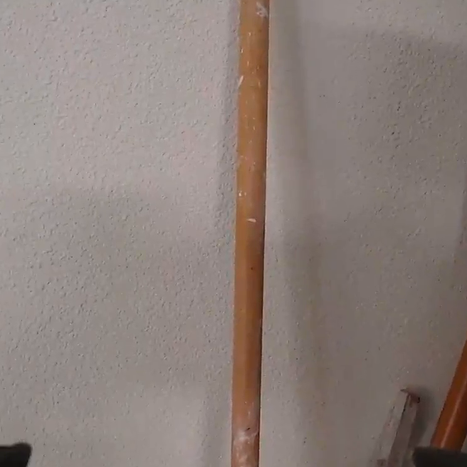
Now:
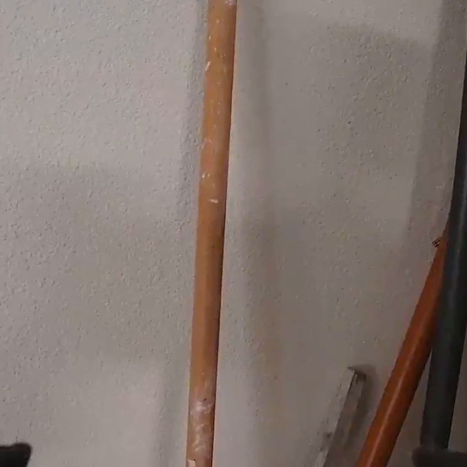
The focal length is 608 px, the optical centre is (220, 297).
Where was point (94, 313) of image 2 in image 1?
[133, 339]
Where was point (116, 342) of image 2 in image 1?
[156, 369]
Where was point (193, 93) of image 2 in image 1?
[227, 109]
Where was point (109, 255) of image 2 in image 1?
[146, 279]
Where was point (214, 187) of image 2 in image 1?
[252, 206]
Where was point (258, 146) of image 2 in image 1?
[297, 161]
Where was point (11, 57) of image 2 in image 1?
[41, 82]
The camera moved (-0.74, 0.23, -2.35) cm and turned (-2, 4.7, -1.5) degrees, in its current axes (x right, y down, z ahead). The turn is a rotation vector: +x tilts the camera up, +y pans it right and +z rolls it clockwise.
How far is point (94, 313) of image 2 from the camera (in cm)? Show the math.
Same point in image 1: (133, 339)
Lens distortion: small
Corrected for the turn = (133, 339) rotated by (2, -4.7, 1.5) degrees = (81, 315)
Shift in x = 81 - 94 = -13 px
Pixels from centre = 81 - 220 = -139 px
Depth = (focal length · move right - pixels from centre · move ahead) / shift = (608 · (-0.74) - (-139) · (-2.35)) / (-13) = (-449.92 - 326.65) / (-13) = -776.57 / (-13) = 59.7 cm
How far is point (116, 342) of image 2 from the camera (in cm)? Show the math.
Same point in image 1: (156, 369)
Lens distortion: small
Corrected for the turn = (156, 369) rotated by (2, -4.7, 1.5) degrees = (104, 346)
Shift in x = 104 - 116 = -12 px
Pixels from centre = 104 - 220 = -116 px
Depth = (focal length · move right - pixels from centre · move ahead) / shift = (608 · (-0.74) - (-116) · (-2.35)) / (-12) = (-449.92 - 272.6) / (-12) = -722.52 / (-12) = 60.2 cm
